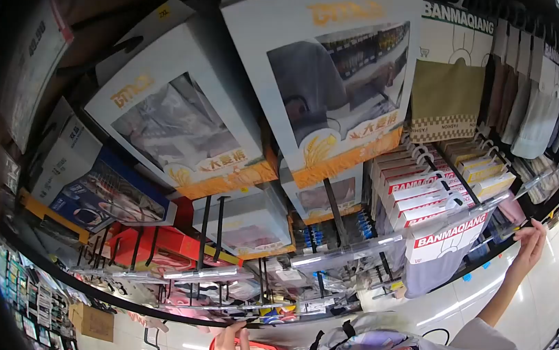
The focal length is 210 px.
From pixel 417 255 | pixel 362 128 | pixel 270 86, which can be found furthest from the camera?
pixel 417 255

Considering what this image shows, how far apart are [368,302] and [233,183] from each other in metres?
1.067

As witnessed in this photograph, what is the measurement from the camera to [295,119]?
0.328 metres

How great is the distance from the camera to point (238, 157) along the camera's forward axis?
207mm

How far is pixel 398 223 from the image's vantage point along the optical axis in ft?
0.863

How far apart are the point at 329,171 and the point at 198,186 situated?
15.7 centimetres

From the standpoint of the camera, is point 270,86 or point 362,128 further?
point 362,128

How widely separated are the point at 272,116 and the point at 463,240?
1.010ft

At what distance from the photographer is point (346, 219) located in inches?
23.16

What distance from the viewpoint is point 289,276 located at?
60.4 cm

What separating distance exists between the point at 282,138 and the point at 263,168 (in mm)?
73

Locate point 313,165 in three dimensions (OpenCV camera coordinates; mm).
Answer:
(33, -9, 201)

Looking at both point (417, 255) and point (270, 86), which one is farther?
point (417, 255)

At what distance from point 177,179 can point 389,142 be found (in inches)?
9.64

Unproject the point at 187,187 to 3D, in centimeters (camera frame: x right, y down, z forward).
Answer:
(-11.6, 1.5, 24.9)

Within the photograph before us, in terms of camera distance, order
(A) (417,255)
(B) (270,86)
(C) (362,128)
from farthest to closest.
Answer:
1. (A) (417,255)
2. (C) (362,128)
3. (B) (270,86)

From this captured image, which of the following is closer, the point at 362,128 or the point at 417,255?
the point at 362,128

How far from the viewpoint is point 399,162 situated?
0.301 metres

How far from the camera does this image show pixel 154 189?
251mm

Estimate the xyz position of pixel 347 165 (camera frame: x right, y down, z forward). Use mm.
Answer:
(73, -11, 218)

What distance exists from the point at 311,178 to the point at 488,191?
0.293 m

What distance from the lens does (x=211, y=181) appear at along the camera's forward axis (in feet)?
0.790

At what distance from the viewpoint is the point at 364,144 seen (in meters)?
0.197
